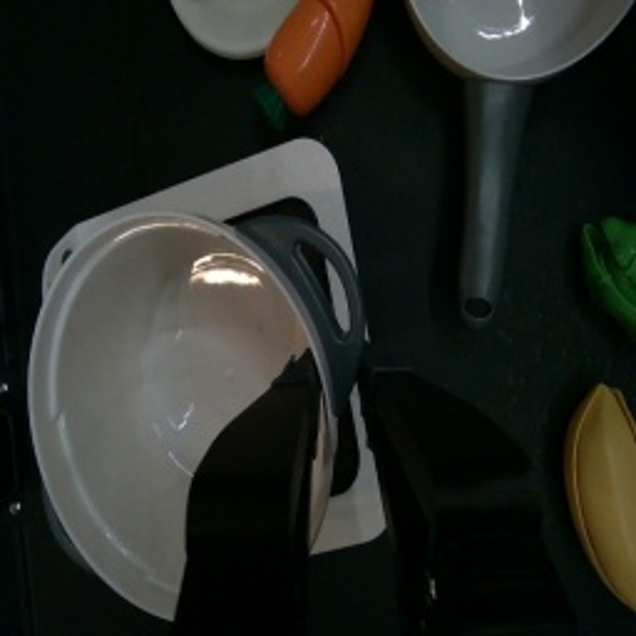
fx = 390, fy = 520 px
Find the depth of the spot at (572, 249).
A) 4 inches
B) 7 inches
B
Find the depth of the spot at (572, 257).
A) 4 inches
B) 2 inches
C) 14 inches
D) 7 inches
D
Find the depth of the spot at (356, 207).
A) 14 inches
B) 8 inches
B
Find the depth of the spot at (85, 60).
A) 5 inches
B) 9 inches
B
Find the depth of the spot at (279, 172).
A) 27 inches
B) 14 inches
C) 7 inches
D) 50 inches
C
